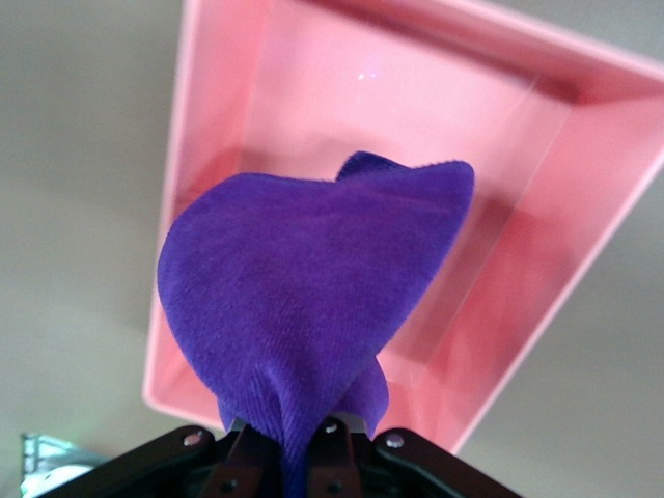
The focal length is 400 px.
The depth of point x=117, y=468 is 0.098 metres.
Relative to the camera, point x=415, y=139 sits at a depth of 0.297 metres.
The z-distance from the camera to point x=431, y=319 is 0.367 metres.
From where the picture was taken, point x=550, y=439 is about 0.422 metres away.
Point x=63, y=358 lies at a distance from point x=415, y=139 of about 0.443 metres.
From the viewpoint of this photo, point x=63, y=358 is 0.446 metres away.
